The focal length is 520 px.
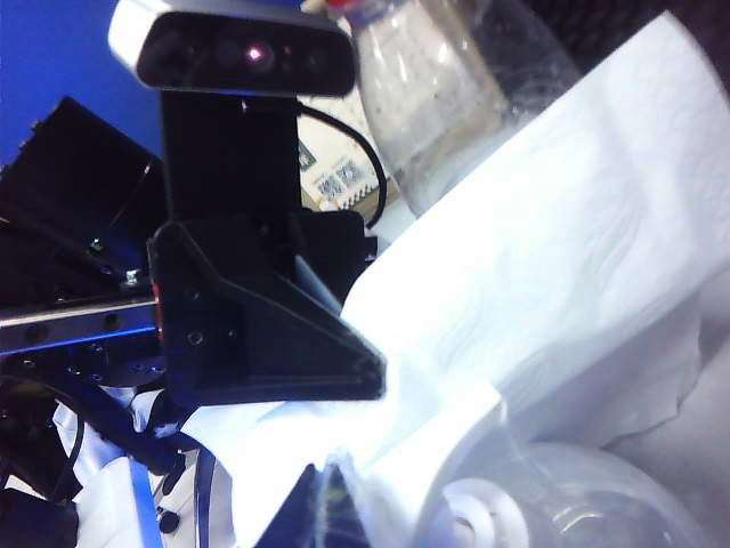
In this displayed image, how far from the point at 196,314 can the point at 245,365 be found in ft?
0.062

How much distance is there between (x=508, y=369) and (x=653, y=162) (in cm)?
5.6

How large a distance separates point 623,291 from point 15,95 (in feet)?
1.984

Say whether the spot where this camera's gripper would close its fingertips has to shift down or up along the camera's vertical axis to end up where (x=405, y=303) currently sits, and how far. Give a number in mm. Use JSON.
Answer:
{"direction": "up", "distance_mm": 30}

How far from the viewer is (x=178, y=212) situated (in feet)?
0.478

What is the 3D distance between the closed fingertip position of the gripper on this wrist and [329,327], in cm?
3.9

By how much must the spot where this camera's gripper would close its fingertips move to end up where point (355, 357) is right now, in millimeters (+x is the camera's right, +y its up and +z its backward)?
(5, 17, -28)

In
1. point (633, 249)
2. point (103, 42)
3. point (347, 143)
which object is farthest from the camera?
point (103, 42)

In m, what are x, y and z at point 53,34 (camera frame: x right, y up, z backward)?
(-0.309, 0.230, -0.503)

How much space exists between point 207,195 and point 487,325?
8.9cm

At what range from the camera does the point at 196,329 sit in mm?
138

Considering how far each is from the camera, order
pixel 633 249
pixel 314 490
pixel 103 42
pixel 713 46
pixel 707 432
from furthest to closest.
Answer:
1. pixel 103 42
2. pixel 713 46
3. pixel 707 432
4. pixel 633 249
5. pixel 314 490

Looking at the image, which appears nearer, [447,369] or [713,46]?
[447,369]

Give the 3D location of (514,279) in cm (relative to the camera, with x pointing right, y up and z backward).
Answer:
(3.3, -0.2, -11.9)

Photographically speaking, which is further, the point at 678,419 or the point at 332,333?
the point at 678,419

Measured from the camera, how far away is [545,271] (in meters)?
0.118

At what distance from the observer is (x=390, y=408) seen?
120 millimetres

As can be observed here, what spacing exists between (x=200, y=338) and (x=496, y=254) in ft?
0.263

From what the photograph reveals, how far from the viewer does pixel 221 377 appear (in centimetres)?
14.0

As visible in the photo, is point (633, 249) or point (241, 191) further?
point (241, 191)

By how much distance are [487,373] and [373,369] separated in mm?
27

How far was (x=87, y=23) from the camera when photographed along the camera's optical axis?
50.5cm

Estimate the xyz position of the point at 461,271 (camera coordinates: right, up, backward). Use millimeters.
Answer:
(21, 0, -120)

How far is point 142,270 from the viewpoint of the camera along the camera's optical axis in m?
0.170

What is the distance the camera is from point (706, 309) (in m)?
0.223

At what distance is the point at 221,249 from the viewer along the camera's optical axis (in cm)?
13.5

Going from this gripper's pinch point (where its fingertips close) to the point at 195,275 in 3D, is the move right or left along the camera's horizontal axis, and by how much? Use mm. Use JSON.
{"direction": "left", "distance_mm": 37}
